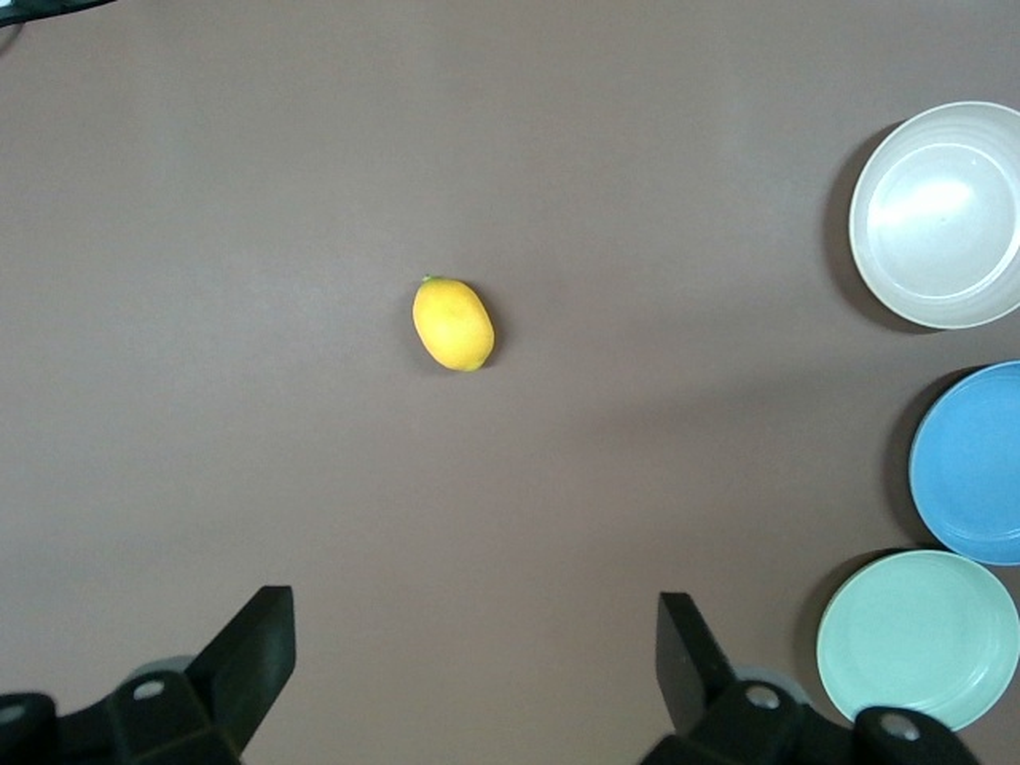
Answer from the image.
Q1. With the gripper camera view in mind, would the lemon be narrower than 3 cm? Return a boolean.
A1. false

Q2. Is the lemon sitting left or right of the blue plate seen at (965,455) in the photo?
A2. left

Q3. In the picture, does the path from the blue plate seen at (965,455) to the lemon go down or up?
A3. up

